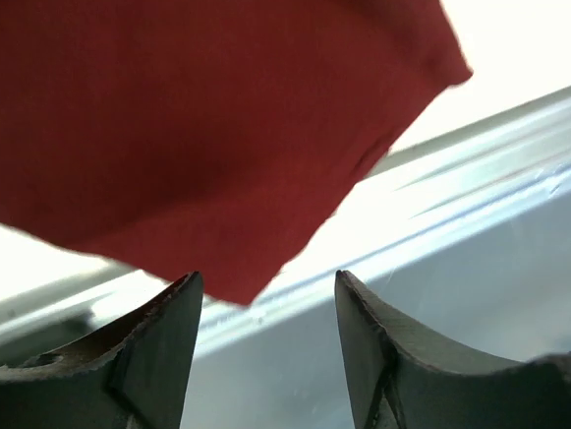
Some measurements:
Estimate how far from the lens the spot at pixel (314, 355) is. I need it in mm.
320 mm
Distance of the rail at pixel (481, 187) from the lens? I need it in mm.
262 mm
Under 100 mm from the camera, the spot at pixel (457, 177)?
no
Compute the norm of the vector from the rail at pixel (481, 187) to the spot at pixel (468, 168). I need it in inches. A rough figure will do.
1 in
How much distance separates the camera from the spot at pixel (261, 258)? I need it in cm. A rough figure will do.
22 cm
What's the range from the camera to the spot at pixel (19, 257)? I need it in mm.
170 mm
